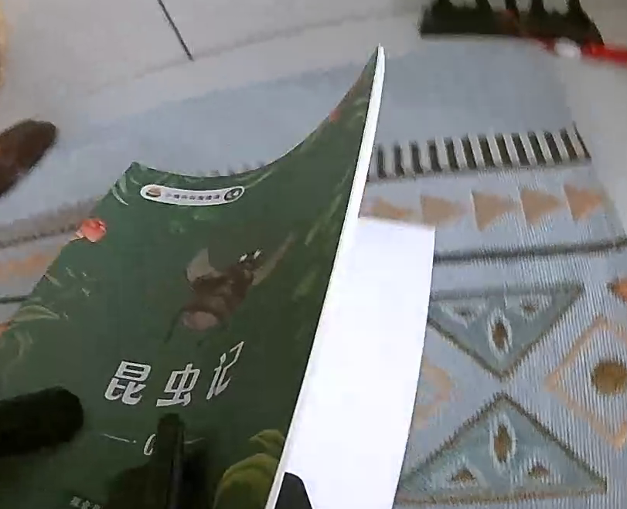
What's the depth of the surface at x=69, y=63 in this frame in inches?
~18.0 inches
Compared with the surface at x=360, y=478, is the surface at x=461, y=221 closer to the camera?
No
Could you estimate how far the surface at x=182, y=225 is from the camera in inches?
~7.6 inches
how about the surface at x=167, y=33, is it farther than 30 inches from the camera
No
Camera-to-surface at x=248, y=66 range in inches?
~16.1 inches
